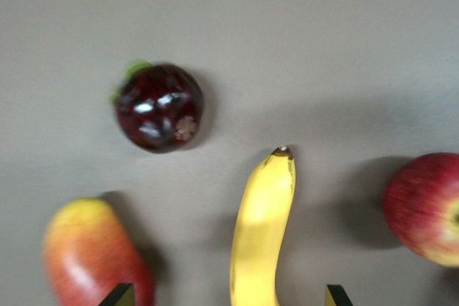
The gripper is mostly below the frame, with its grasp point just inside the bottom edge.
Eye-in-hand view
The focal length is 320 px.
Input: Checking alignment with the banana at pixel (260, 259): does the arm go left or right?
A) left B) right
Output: B)
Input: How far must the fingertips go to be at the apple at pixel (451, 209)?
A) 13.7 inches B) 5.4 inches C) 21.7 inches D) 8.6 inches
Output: B)
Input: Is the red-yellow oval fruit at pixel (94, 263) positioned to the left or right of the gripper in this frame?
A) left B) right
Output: A)
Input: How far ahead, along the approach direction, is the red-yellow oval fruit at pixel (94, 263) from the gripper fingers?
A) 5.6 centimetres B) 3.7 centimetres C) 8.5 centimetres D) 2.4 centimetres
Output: A)
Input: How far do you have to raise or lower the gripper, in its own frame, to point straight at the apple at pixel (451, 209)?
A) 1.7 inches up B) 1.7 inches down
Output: A)
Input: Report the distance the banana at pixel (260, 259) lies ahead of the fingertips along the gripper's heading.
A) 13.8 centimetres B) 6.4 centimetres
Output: B)
